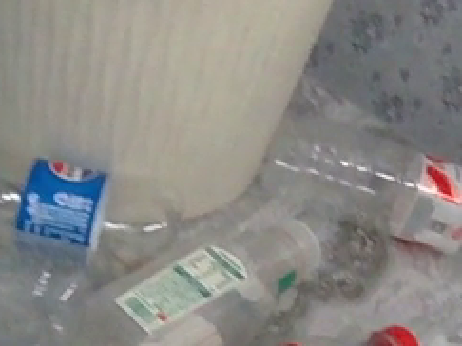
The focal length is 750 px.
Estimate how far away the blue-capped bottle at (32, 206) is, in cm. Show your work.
Actual size ≈ 4.5 cm
Edges: (23, 234), (49, 160)
Apparent size = √((49 - 23)² + (234 - 160)²) = 78 px
Distance = focal length · actual size / apparent size = 750 · 4.5 / 78 = 43.3 cm
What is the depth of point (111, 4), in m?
0.372
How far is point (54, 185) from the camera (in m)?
0.415
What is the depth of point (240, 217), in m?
0.538
